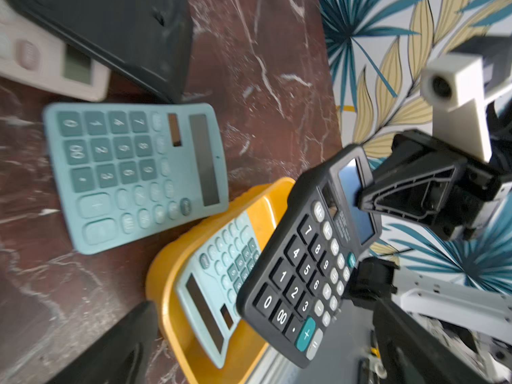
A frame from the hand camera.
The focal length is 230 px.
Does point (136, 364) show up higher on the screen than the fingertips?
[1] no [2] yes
1
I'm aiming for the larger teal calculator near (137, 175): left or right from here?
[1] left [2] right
1
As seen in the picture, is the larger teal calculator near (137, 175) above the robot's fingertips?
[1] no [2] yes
2
